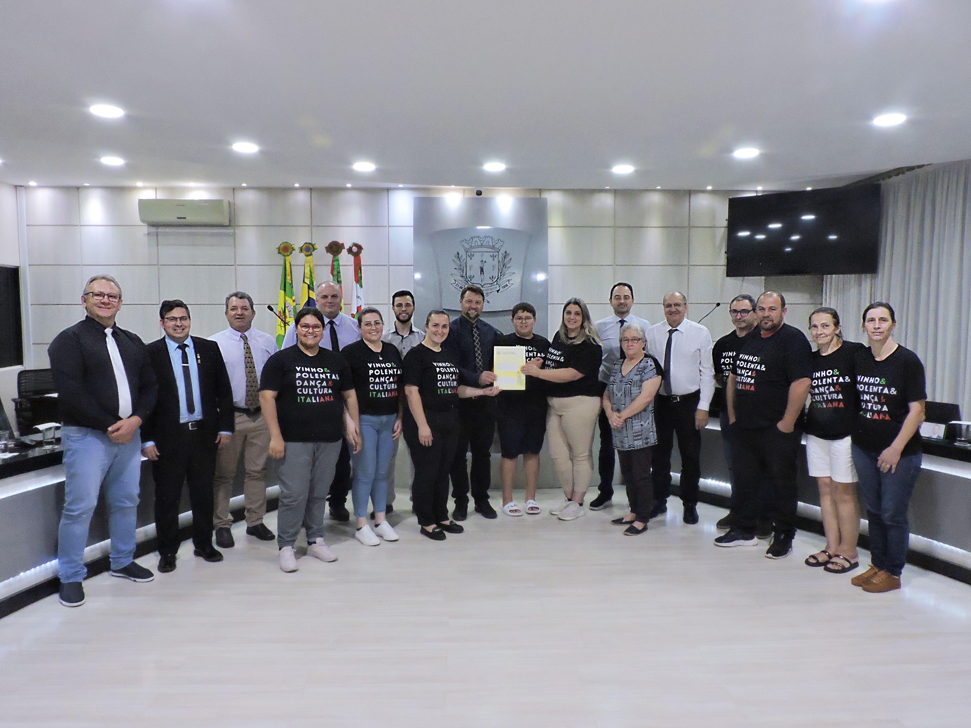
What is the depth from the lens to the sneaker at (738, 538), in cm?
451.5
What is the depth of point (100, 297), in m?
3.637
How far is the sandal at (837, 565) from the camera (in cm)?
411.4
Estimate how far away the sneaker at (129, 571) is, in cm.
407.1
